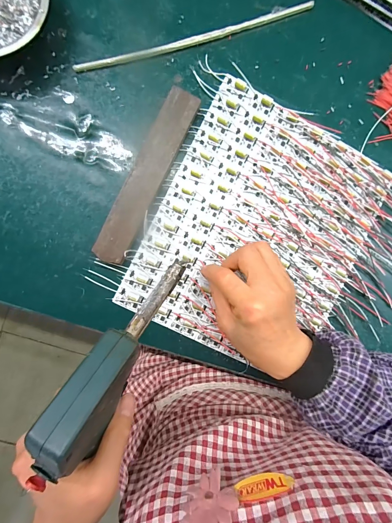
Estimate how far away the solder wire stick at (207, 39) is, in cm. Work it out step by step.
Edges: (75, 72), (311, 8)
True size: about 27.2 cm
Size in the image = sqrt((311 - 75)^2 + (72 - 8)^2) = 245 px
Focal length: about 260 px
Depth = focal length * true size / size in the image = 260 * 27.2 / 245 = 28.9 cm
